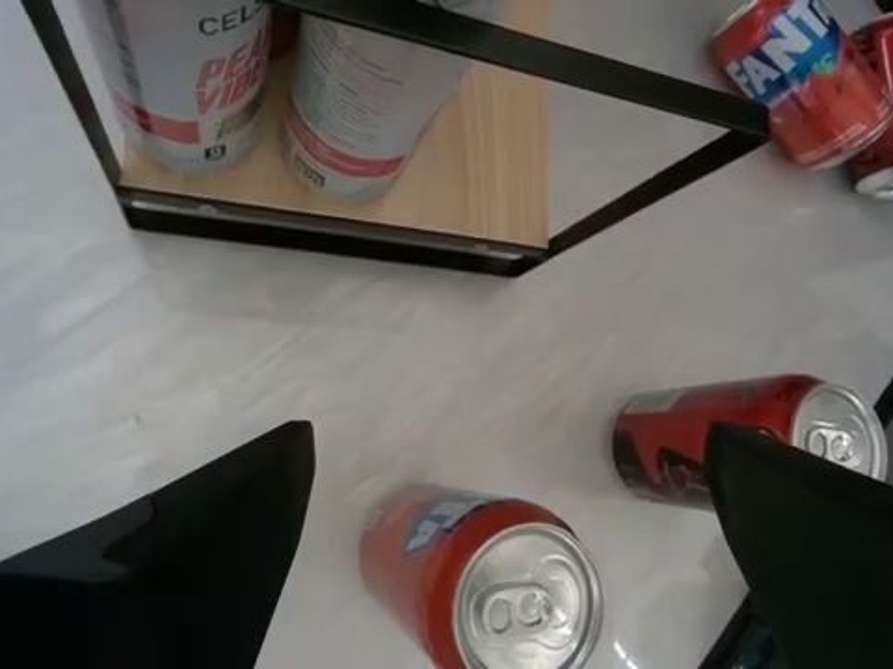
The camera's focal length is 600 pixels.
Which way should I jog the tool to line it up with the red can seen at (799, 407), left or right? Right.
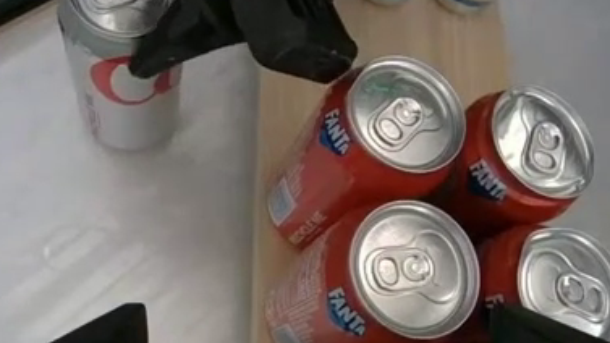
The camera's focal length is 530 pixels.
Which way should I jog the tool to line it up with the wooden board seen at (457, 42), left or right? Right.
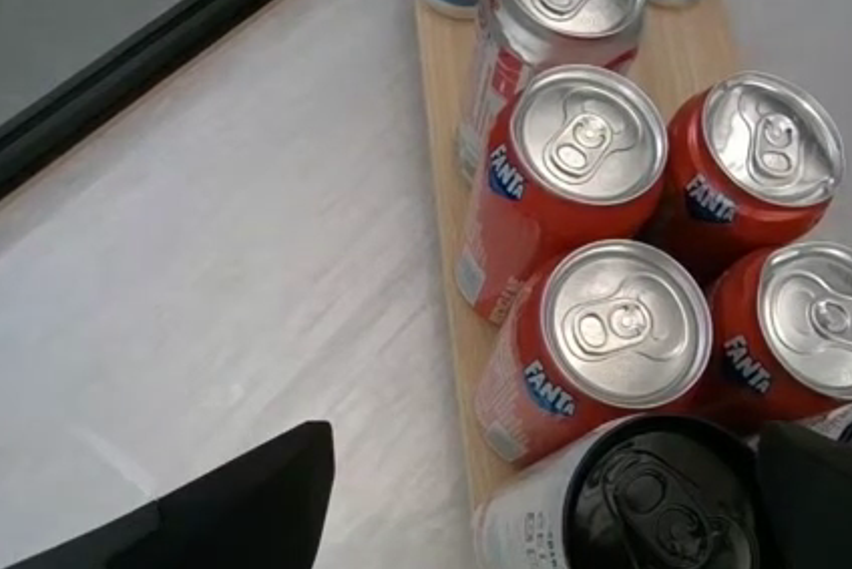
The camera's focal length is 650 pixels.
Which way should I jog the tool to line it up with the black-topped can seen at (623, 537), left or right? Right.
